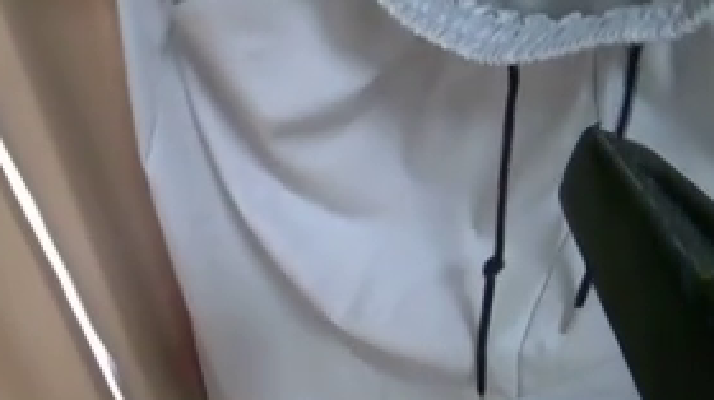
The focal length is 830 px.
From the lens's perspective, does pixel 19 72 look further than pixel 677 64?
Yes

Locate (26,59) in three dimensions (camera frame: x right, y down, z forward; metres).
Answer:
(-0.217, -0.093, 0.515)

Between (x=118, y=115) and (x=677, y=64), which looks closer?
(x=677, y=64)

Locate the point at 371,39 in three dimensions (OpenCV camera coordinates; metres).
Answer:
(0.005, -0.079, 0.412)

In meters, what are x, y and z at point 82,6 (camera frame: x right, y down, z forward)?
(-0.185, -0.132, 0.535)

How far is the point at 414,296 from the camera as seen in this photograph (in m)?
0.500

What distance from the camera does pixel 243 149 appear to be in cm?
48.4

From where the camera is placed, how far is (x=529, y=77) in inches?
15.32

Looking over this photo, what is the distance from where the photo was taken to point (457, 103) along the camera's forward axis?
1.406 feet

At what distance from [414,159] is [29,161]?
0.277 meters

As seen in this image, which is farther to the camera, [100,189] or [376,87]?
[100,189]

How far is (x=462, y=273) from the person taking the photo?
1.578ft

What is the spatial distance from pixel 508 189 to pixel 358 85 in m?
0.093

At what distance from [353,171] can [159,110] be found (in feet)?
0.398

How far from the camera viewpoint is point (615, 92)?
37.3cm

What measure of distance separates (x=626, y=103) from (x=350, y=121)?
138 mm

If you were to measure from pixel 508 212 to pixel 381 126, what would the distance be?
80mm

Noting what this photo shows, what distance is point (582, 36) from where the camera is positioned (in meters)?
0.325

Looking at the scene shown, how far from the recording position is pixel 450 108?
1.421ft

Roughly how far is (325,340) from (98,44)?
0.855 ft

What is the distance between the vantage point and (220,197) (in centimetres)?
51.4
